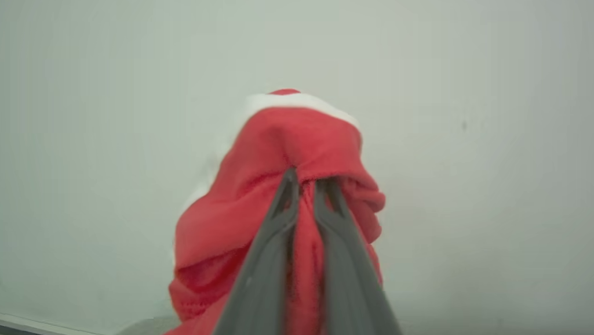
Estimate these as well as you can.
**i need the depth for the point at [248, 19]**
Around 36cm

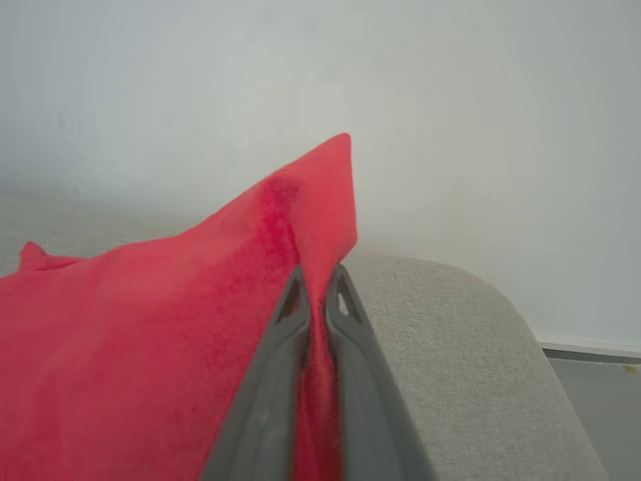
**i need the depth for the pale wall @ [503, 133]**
Around 35cm

